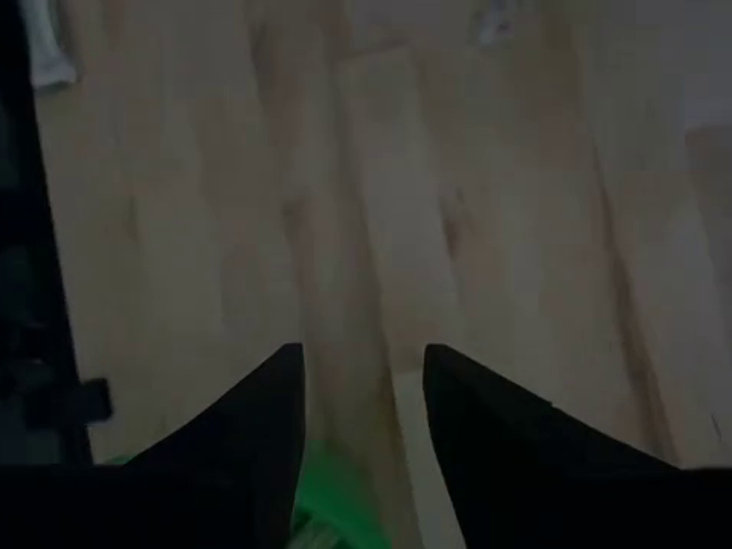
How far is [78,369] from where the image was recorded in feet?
0.98

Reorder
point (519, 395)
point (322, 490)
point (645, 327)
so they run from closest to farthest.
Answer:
point (519, 395) < point (322, 490) < point (645, 327)

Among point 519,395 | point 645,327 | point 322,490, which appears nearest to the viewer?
point 519,395

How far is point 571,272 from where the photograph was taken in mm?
291

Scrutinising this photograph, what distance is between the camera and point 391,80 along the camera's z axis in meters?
0.30

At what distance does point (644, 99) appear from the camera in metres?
0.29

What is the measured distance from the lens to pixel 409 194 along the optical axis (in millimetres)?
295

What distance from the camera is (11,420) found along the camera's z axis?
0.30 metres

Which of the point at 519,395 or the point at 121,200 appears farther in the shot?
the point at 121,200

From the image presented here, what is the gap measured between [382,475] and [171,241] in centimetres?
19.0

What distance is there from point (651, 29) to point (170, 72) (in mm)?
283

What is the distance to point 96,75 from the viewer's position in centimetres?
30.5

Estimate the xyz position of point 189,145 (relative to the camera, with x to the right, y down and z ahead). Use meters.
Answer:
(-0.110, -0.080, 0.301)

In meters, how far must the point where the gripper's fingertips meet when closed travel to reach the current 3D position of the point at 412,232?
0.19

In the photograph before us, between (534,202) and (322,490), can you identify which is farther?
(534,202)

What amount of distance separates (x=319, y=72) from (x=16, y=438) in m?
0.30

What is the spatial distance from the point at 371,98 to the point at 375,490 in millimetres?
231

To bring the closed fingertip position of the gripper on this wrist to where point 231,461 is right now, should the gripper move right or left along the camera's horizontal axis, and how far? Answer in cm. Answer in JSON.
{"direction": "left", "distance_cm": 1.7}

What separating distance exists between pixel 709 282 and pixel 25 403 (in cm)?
41.6

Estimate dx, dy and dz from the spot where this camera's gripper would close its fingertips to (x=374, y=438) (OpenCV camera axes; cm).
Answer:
(0.3, 7.7, 18.2)

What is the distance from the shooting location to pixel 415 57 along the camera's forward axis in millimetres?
297

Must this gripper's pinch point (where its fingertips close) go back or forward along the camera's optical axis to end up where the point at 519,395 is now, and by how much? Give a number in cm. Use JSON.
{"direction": "back", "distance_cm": 2.7}

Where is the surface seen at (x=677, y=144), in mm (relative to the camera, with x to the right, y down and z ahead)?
(172, -72, 290)

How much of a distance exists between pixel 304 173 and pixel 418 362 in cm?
13.1

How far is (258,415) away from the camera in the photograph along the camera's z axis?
0.07 metres

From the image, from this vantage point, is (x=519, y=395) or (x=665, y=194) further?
(x=665, y=194)

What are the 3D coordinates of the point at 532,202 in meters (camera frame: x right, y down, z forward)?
(0.094, -0.041, 0.292)
